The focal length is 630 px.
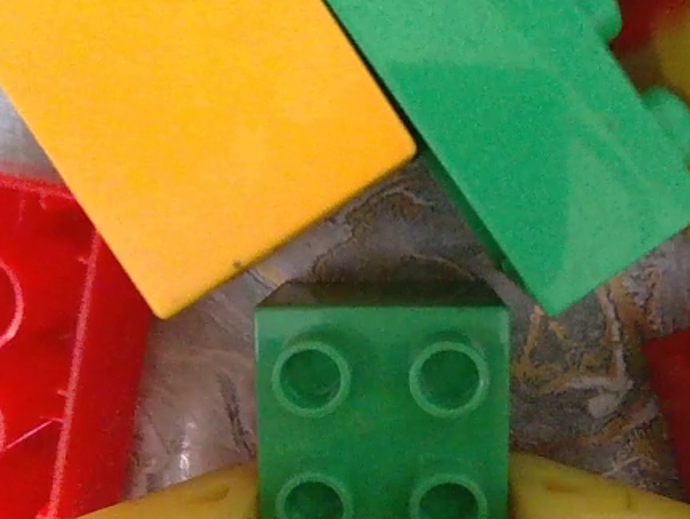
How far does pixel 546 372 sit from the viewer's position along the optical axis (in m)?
0.094

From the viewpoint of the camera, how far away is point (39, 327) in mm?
84

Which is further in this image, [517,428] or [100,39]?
[517,428]

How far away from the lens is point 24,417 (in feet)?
0.269

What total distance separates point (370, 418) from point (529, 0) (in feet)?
0.157

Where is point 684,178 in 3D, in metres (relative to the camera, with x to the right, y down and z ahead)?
(0.033, -0.008, 0.059)

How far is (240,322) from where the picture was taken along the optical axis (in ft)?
0.319

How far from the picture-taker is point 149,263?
6.4 cm

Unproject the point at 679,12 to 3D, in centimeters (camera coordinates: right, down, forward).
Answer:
(3.5, -2.6, 6.2)

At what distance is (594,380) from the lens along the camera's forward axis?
93mm

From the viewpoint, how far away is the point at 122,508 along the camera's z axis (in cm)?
7.6

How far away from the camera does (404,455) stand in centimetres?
7.3

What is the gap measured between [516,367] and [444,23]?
0.180 ft

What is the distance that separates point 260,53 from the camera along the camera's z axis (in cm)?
6.1

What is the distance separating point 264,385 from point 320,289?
0.060ft

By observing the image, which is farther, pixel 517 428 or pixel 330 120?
pixel 517 428

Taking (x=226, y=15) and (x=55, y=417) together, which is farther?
(x=55, y=417)

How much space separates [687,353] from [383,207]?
0.048 meters

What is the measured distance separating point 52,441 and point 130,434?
0.039 ft

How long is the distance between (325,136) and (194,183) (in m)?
0.014

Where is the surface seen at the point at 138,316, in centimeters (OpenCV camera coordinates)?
(-3.0, 0.8, 9.3)
